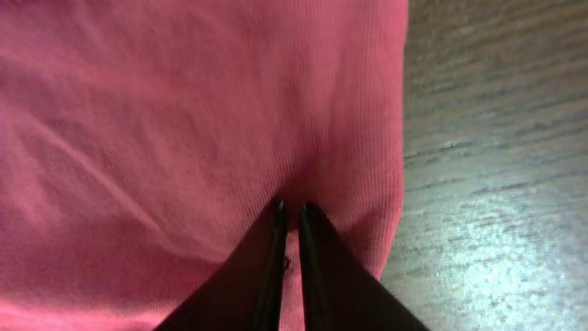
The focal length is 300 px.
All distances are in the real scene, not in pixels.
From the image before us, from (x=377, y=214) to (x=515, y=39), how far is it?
2.35 inches

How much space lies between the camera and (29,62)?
9.4 centimetres

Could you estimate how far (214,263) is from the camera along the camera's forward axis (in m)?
0.107

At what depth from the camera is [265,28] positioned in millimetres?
84

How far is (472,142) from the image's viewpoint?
0.280ft

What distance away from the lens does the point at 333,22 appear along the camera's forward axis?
3.15 inches

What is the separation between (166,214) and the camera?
10.4cm

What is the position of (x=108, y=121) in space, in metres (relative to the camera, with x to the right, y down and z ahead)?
(-0.060, -0.014, 0.098)

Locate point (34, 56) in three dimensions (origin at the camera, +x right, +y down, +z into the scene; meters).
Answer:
(-0.081, -0.034, 0.093)

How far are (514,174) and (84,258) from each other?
0.495 feet

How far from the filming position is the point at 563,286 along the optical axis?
93mm

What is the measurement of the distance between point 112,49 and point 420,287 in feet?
0.408

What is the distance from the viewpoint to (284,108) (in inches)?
3.53

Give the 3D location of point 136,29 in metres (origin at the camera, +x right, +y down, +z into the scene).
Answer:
(-0.045, -0.039, 0.087)

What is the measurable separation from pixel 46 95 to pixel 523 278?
16.5 cm

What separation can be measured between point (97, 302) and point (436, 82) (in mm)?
141

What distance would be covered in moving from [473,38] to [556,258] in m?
0.072

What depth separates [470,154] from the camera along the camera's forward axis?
0.086 metres
